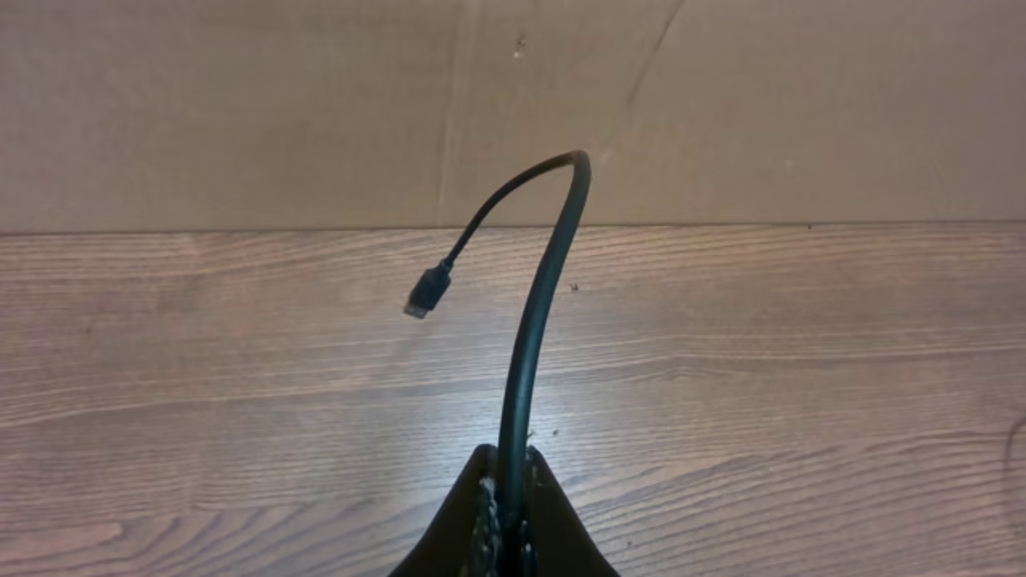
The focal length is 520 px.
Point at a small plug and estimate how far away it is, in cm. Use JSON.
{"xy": [425, 295], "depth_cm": 50.6}
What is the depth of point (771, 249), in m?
0.607
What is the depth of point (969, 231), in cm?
67.3
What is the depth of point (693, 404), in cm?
51.2
